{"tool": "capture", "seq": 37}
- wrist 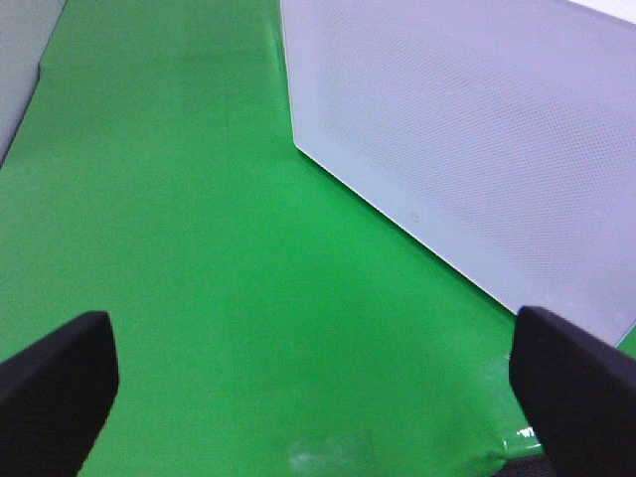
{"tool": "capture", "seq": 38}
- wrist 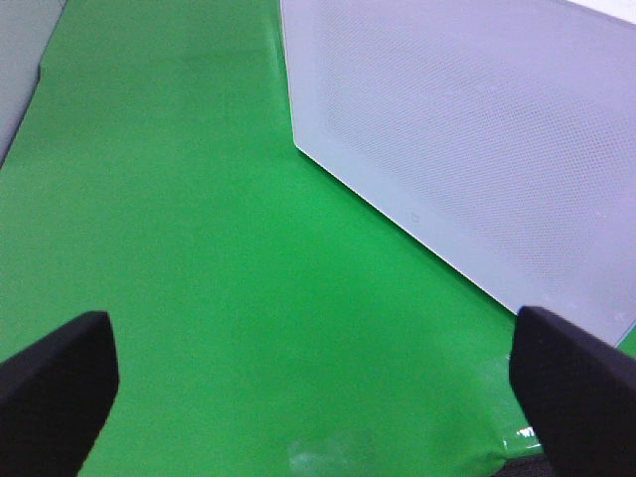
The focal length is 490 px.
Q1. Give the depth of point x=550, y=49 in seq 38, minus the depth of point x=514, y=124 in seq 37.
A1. -4.0 centimetres

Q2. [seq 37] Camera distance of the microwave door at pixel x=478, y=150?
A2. 30.9 centimetres

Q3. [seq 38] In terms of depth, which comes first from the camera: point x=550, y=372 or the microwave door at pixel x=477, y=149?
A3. Point x=550, y=372

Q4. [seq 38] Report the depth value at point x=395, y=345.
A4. 38.3 centimetres

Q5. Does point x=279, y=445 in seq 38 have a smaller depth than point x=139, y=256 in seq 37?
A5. Yep

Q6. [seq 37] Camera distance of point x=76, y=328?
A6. 10.5 centimetres

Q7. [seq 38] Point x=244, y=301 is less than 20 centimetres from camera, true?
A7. Nope

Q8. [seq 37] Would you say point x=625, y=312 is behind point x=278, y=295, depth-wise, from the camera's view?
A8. Nope

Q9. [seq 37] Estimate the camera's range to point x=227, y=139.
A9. 56.3 centimetres

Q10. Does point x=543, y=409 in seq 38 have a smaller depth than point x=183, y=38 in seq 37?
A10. Yep

